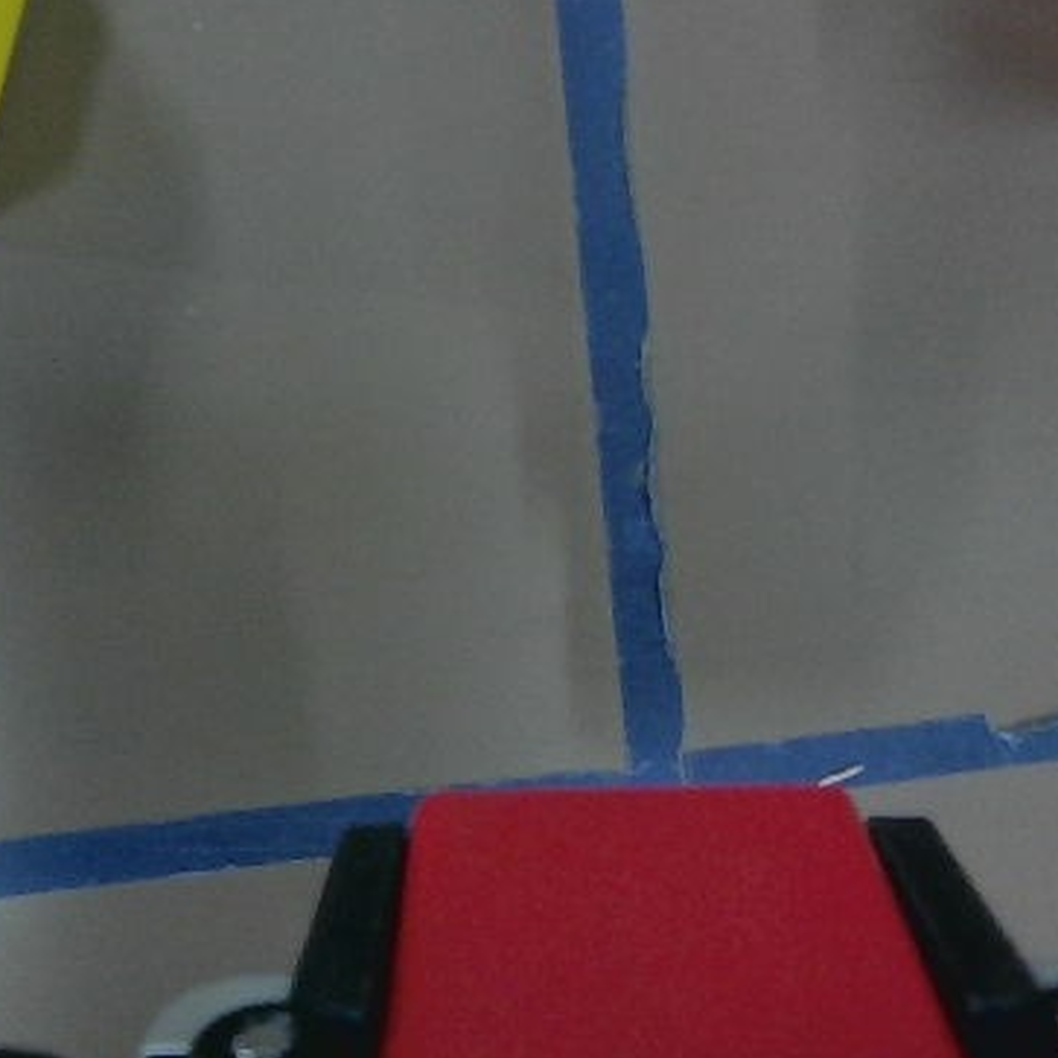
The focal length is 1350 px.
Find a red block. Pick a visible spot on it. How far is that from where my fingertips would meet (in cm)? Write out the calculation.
Where the fingertips would meet: pixel (631, 895), depth ~ 16.0 cm
Red block: pixel (645, 945), depth ~ 11.7 cm
Ahead = object depth - fingertip depth = 11.7 - 16.0 = -4.3 cm
Right of the fingertips ~ -0.2 cm
Down from the fingertips ~ -1.1 cm
Total distance = sqrt(ahead**2 + right**2 + down**2) = sqrt((-4.3)**2 + (-0.2)**2 + (-1.1)**2) = 4.4 cm
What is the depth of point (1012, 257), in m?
0.211
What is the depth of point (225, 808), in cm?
22.0
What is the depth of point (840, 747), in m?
0.223
